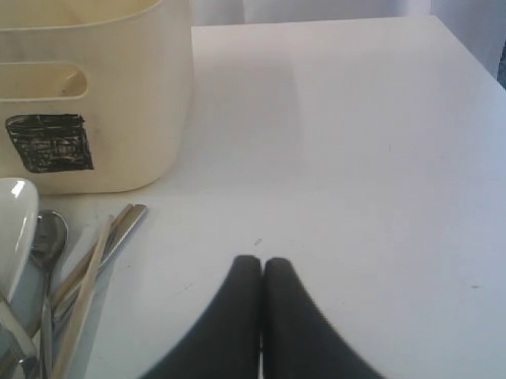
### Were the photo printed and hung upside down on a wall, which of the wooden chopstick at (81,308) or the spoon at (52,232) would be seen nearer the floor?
the spoon

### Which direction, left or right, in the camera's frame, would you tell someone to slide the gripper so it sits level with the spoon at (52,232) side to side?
left

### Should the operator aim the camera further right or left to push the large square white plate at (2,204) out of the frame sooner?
right

